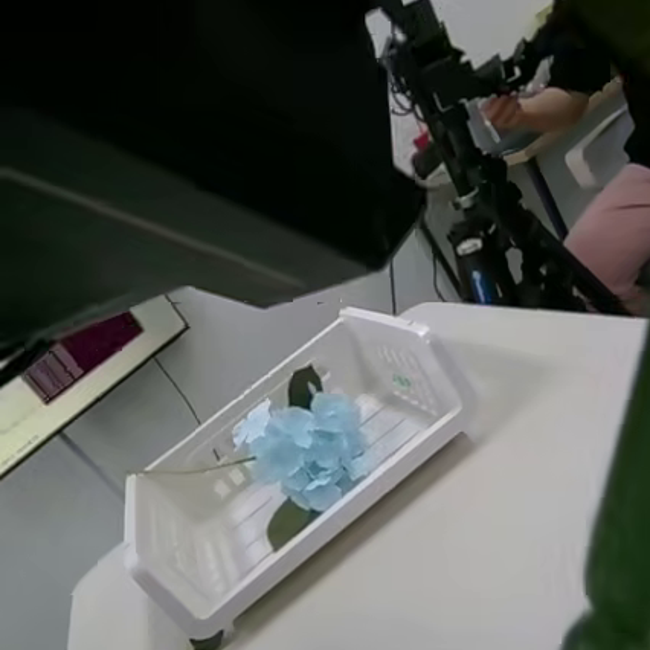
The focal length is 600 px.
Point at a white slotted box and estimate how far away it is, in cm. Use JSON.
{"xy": [205, 554], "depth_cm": 70.4}
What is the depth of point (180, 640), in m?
0.62
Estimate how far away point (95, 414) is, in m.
2.15
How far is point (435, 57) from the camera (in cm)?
82.4
